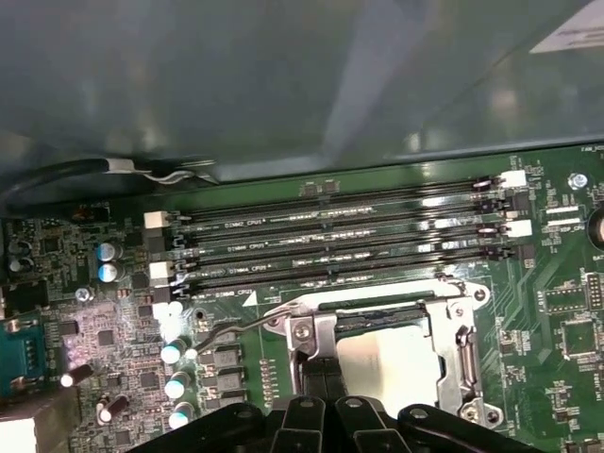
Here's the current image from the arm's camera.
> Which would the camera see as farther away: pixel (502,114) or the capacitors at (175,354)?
The capacitors at (175,354).
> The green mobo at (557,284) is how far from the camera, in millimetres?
About 171 mm.
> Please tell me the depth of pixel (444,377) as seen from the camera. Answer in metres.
About 0.162 m.
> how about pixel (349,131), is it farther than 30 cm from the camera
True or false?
False.
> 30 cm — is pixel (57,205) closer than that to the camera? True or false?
True.
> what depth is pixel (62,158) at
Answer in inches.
About 4.2 in.
